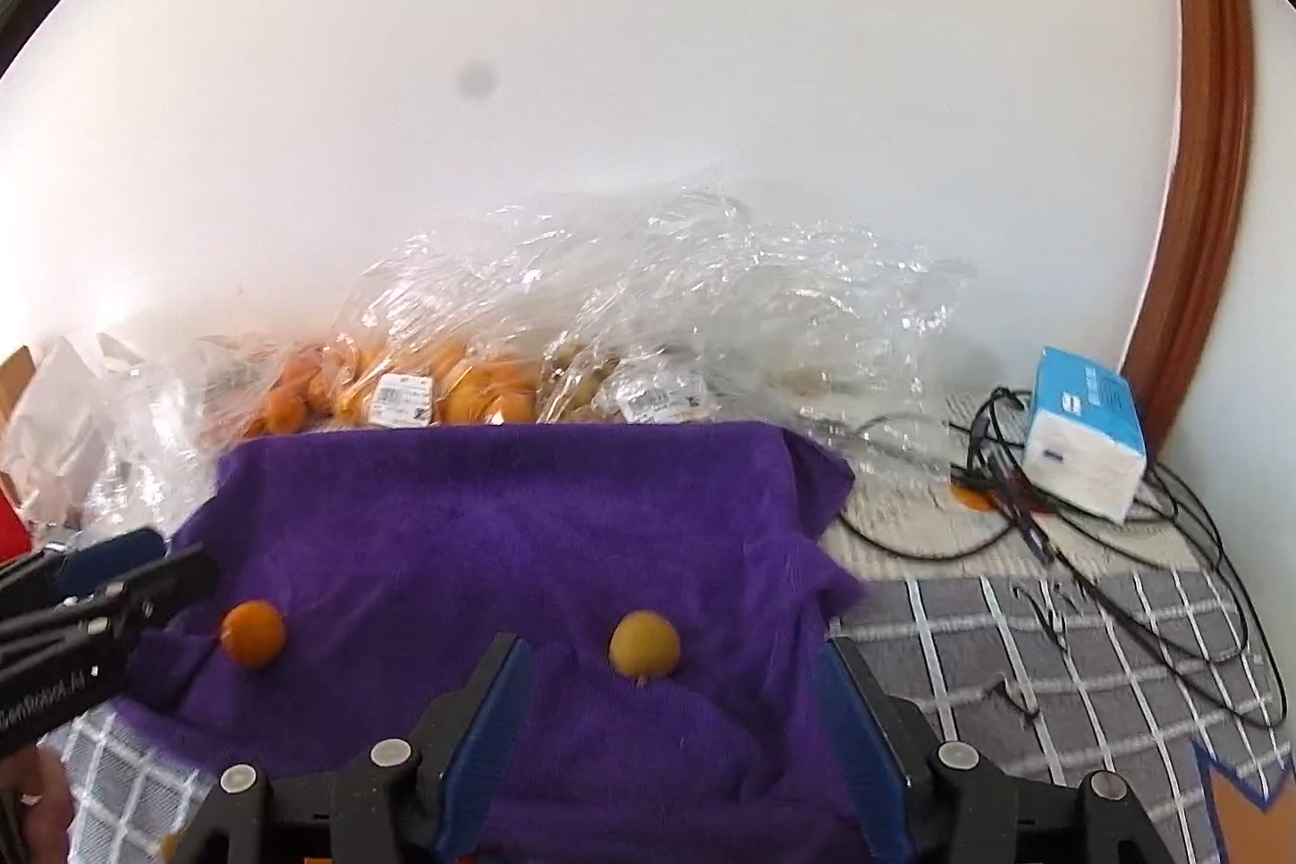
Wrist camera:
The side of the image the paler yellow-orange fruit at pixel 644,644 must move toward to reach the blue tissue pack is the right.
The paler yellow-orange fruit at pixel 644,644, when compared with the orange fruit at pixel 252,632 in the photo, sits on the right.
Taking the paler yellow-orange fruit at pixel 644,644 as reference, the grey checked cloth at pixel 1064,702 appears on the right side in the photo.
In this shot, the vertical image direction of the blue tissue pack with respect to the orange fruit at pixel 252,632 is up.
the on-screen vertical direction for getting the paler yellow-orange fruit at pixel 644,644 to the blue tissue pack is up
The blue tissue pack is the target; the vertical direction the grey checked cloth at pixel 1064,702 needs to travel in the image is up.
